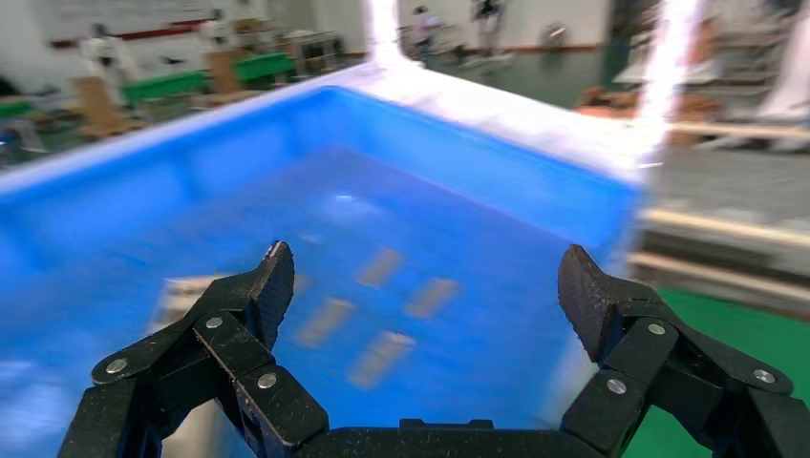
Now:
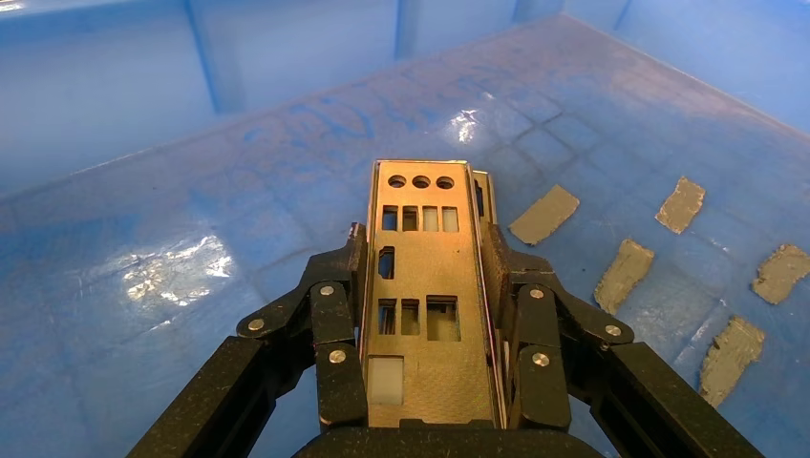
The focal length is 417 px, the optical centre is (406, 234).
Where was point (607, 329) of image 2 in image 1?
on the gripper
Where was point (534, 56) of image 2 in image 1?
[303, 180]
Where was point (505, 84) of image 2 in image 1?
[275, 205]
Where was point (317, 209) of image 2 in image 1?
[114, 325]
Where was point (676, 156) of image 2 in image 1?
[387, 233]
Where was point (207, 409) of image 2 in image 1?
on the gripper
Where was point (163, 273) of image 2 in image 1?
out of view
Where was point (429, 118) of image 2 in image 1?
[211, 242]
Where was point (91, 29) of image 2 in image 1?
out of view
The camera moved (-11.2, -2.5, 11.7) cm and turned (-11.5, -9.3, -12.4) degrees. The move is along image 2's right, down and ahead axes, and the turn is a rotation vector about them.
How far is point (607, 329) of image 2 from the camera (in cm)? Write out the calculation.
Match in image 1: it moves with the camera, so can't triangulate
Estimated depth ≈ 10.5 cm
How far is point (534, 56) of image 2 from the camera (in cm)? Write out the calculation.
Match in image 1: (303, 180)
Lens distortion: small
Without the rotation = (303, 180) rotated by (11.5, 9.3, 12.4) degrees = (392, 80)
Parallax in x = 392 - 534 = -142 px
Pixels from centre = 392 - 406 = -14 px
Depth = (focal length * move right - pixels from centre * move ahead) / parallax = (417 * (-11.2) - (-14) * 11.7) / (-142) = (-4670.4 - (-163.8)) / (-142) = -4506.6 / (-142) = 31.7 cm
